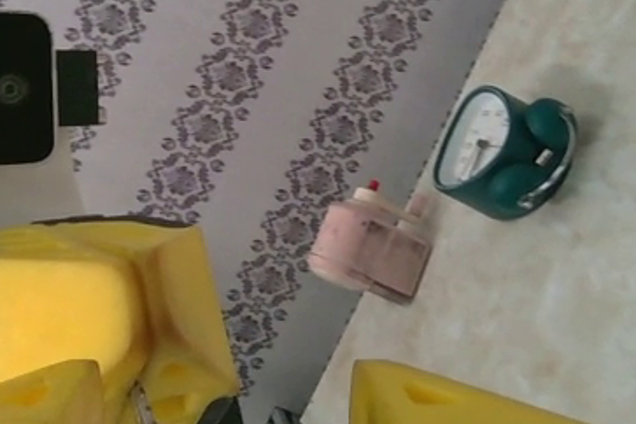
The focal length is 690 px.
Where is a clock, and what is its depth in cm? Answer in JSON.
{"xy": [507, 155], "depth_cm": 45.5}
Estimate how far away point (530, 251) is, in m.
0.47
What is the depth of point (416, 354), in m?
0.55
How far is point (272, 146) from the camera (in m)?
0.73
